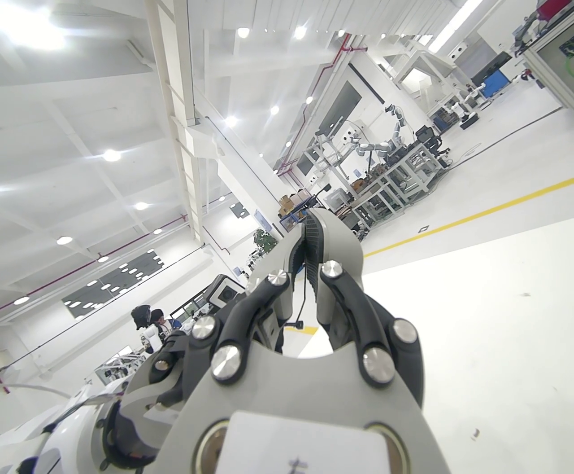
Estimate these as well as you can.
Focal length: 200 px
sensor-to-pixel [439, 266] distance (centimetres):
49
pixel [494, 352] range from camera (centimetres):
26
lens-to-pixel [120, 24] distance (centimetres):
460
pixel [110, 155] compared to pixel [422, 217], nearer:
pixel [422, 217]
depth at pixel [96, 84] (centimetres):
509
pixel [183, 136] → pixel [494, 352] length (centimetres):
842
depth of pixel [183, 136] (centimetres):
679
dist pixel [422, 217] to pixel [439, 266] (centimetres):
281
